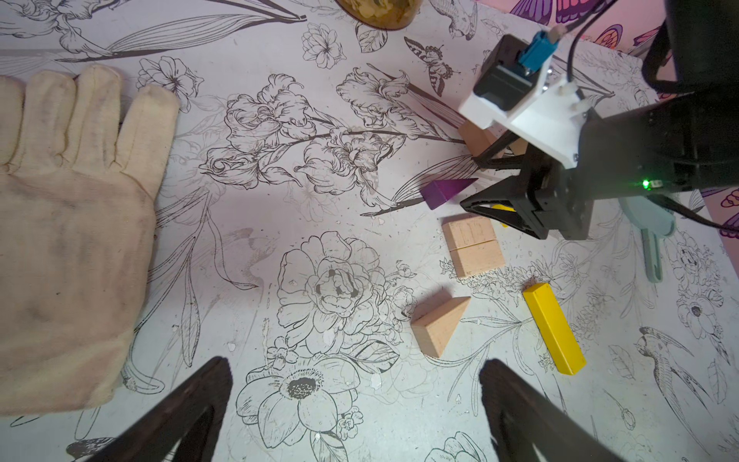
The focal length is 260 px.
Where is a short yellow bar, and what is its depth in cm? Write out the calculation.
Pixel: (565, 352)
Opposite edges: (542, 335), (567, 323)
Apparent size = sqrt((567 - 542)^2 + (335 - 323)^2) = 28 px
Physical size: about 3.4 cm
Depth = focal length * physical size / apparent size = 260 * 3.4 / 28 = 31.6 cm
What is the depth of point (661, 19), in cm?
55.8
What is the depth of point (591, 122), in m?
0.195
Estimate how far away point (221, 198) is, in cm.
23.7
